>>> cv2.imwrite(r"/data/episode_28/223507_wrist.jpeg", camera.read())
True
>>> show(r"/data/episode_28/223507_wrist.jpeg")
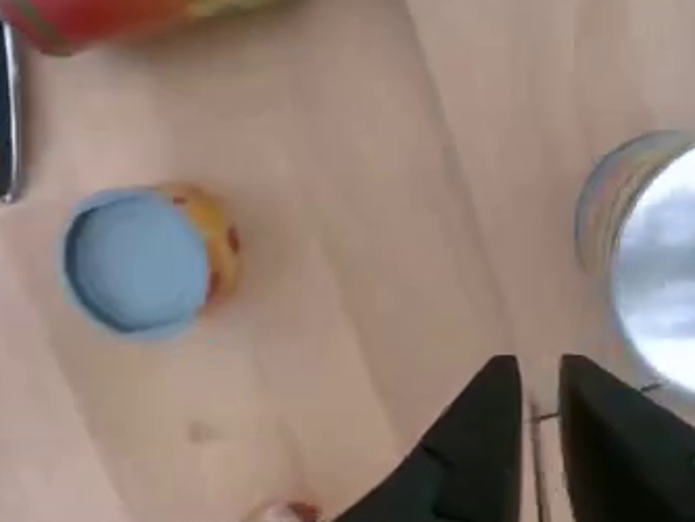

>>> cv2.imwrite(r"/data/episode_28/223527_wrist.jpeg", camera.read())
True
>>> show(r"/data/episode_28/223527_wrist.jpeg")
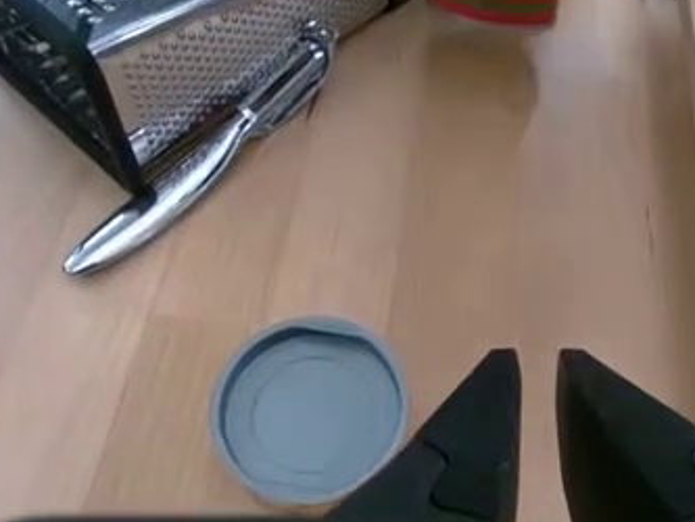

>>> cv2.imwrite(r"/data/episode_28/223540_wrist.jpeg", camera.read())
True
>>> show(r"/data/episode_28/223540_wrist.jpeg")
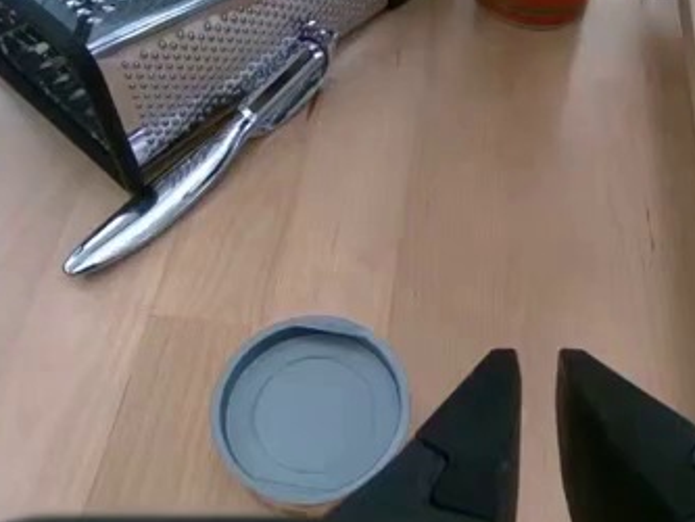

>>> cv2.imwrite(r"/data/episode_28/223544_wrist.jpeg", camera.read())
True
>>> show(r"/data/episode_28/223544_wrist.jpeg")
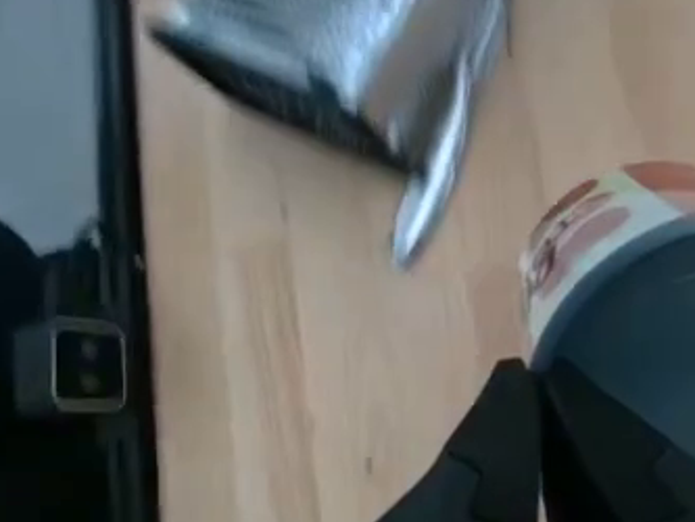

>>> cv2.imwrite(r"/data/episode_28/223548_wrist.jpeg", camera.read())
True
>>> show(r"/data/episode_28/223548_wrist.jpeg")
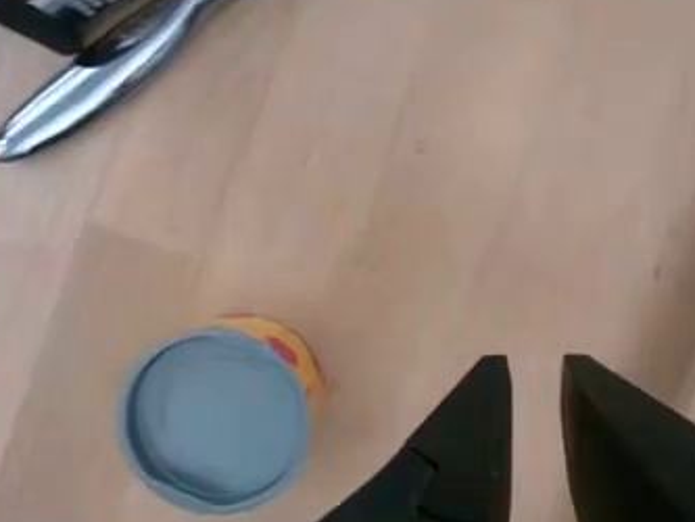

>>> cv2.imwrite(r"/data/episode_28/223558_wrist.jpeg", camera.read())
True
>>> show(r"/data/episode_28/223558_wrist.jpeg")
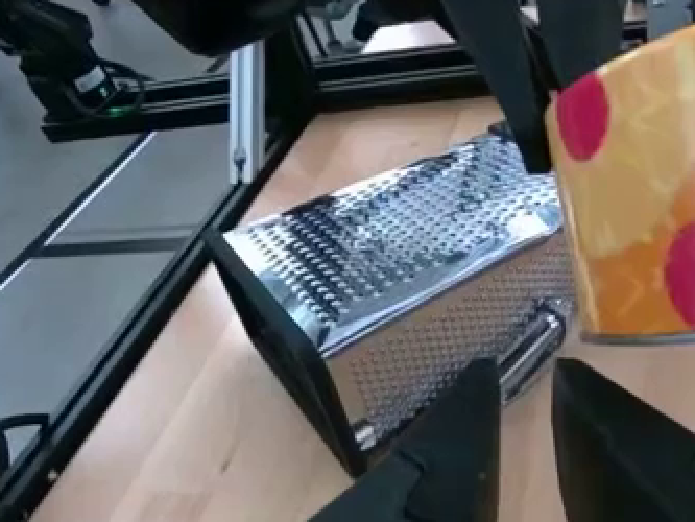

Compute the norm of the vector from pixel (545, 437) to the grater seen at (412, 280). approximately 8.8 cm
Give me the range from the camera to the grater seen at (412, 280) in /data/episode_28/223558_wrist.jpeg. approximately 28.7 cm
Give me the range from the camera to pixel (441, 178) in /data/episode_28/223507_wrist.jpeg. approximately 29.3 cm
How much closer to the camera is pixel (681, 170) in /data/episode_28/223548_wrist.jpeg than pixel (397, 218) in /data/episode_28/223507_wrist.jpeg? 5.8 cm
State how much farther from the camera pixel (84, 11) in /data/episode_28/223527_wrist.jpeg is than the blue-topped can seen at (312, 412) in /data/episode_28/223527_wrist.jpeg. approximately 4.0 cm
